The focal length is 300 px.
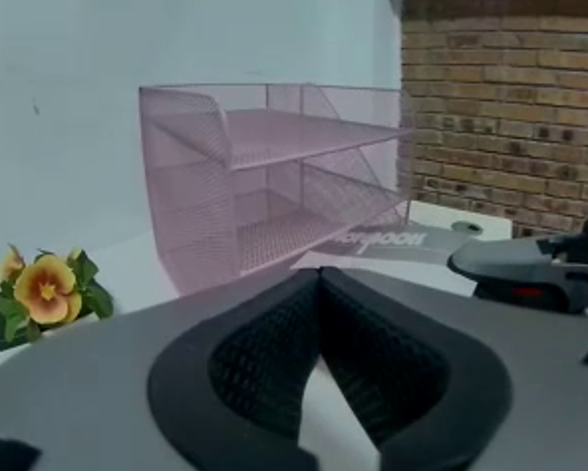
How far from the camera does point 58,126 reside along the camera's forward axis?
15.22 inches

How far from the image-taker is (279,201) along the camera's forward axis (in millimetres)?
565

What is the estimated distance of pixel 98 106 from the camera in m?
0.42

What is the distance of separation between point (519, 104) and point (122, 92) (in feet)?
3.45

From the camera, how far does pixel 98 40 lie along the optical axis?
370 millimetres

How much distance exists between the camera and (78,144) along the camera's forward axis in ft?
1.38

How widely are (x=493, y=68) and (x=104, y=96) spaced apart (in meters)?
1.03

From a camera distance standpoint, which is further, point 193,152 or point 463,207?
point 463,207

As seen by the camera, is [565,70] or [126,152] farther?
[565,70]

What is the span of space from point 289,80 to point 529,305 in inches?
29.09

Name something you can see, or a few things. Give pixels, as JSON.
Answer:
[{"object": "pink mesh desk organizer", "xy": [271, 177]}, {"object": "notebook", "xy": [380, 245]}]

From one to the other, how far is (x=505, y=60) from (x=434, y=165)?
43.2 centimetres

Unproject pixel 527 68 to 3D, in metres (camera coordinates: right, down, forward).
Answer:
(0.715, -0.455, 0.650)

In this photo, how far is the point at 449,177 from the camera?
955 mm

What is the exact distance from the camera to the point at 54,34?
31.9 centimetres

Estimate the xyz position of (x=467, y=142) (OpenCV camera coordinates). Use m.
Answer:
(0.580, -0.280, 0.865)

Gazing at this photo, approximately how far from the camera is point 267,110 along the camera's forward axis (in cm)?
51.0

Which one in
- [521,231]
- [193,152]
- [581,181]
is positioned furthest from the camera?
[521,231]
